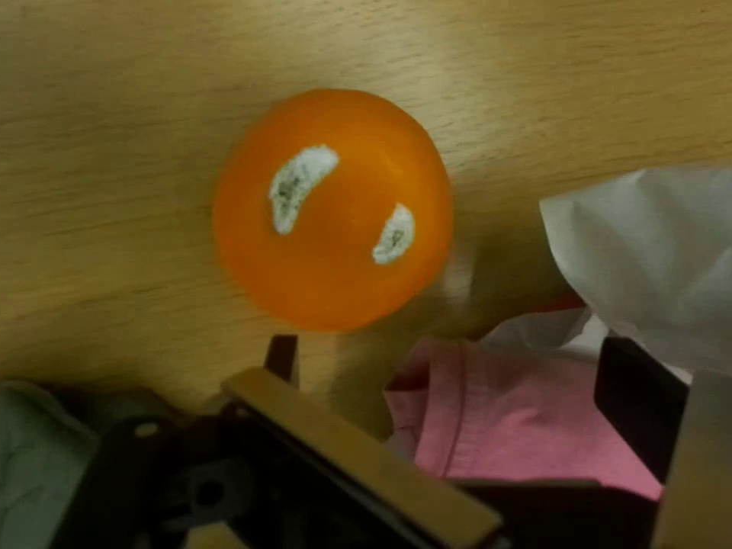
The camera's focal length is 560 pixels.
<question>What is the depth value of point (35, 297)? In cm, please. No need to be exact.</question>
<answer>Around 20 centimetres.</answer>
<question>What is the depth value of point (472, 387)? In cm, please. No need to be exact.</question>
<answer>Around 18 centimetres.</answer>
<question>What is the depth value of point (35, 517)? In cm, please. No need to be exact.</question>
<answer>Around 19 centimetres.</answer>
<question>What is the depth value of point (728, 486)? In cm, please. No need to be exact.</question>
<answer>Around 9 centimetres.</answer>
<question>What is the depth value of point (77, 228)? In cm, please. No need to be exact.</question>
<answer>Around 20 centimetres.</answer>
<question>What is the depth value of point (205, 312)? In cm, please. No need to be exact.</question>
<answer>Around 21 centimetres.</answer>
